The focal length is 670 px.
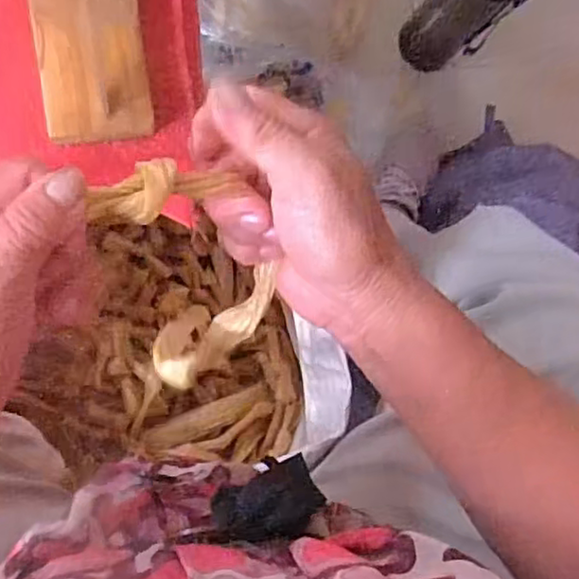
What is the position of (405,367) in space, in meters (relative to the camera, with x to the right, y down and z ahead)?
(0.053, 0.037, 0.312)

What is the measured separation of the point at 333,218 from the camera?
283 mm

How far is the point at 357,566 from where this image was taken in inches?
10.70

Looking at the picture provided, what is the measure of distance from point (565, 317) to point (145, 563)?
32.0 centimetres

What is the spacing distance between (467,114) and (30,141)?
67.6 cm

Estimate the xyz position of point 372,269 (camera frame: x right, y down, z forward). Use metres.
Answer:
(0.035, -0.008, 0.291)

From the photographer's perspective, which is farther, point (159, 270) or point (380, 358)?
point (159, 270)

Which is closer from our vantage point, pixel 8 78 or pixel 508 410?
pixel 508 410

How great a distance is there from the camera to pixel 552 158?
81.5cm

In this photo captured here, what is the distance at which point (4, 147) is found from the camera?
38.1 cm

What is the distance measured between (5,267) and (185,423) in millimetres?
394

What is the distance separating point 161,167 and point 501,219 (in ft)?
1.50

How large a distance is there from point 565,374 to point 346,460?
161mm

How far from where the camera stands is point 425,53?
813 millimetres

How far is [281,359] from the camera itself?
2.080 ft

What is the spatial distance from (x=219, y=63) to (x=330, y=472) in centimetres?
48.3

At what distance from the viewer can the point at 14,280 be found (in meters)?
0.24

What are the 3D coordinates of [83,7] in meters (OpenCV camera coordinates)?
(-0.114, -0.154, 0.379)

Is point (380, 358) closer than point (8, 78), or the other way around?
point (380, 358)

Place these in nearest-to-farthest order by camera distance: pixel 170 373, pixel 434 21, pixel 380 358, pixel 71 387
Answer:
pixel 380 358, pixel 170 373, pixel 71 387, pixel 434 21

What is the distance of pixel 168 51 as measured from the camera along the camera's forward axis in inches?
16.00

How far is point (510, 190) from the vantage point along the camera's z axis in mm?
751

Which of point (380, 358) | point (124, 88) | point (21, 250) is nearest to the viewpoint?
point (21, 250)
